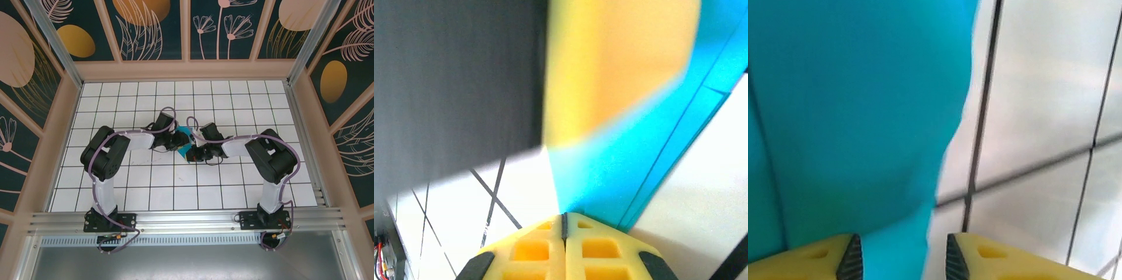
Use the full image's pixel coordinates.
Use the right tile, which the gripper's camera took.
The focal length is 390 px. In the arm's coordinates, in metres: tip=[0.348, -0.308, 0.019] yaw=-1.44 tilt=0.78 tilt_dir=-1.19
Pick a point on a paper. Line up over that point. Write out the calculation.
Paper: at (781, 46)
Spot straight below the gripper: (881, 235)
Gap right in the image: about -0.023 m
Gap up in the image: about 0.050 m
Image right, in the arm's axes = (cos(yaw), sin(yaw)) = (cos(-1.44), sin(-1.44)) = (0.130, -0.991)
Image up, in the arm's axes = (-sin(yaw), cos(yaw)) = (0.991, 0.130)
Move = gap right * image right + gap up * image up = -0.023 * (0.130, -0.991) + 0.050 * (0.991, 0.130) = (0.047, 0.029) m
New position = tip + move = (0.348, -0.308) + (0.047, 0.029) = (0.395, -0.279) m
Length of the move = sqrt(0.047^2 + 0.029^2) = 0.055 m
Already lined up (within 0.02 m)? 0.055 >= 0.02, so no
